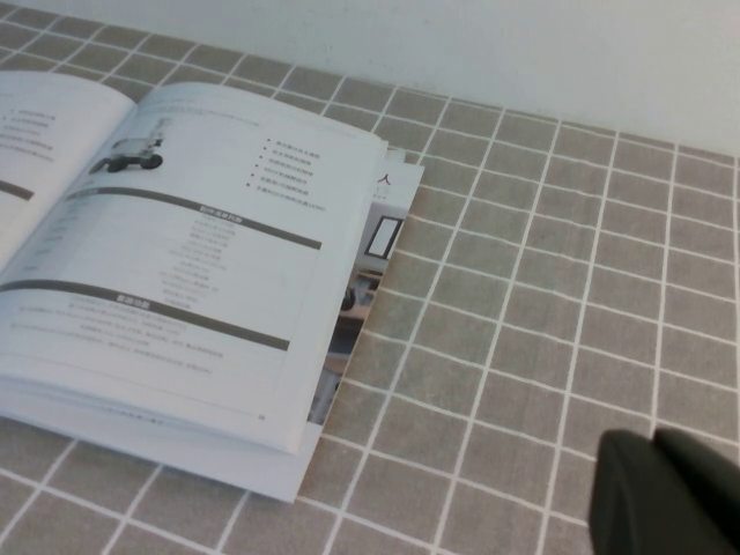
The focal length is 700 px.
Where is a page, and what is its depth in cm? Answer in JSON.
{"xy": [178, 288], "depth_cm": 40.5}
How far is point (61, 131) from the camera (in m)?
0.525
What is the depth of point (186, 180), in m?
0.468
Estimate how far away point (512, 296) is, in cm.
45.9
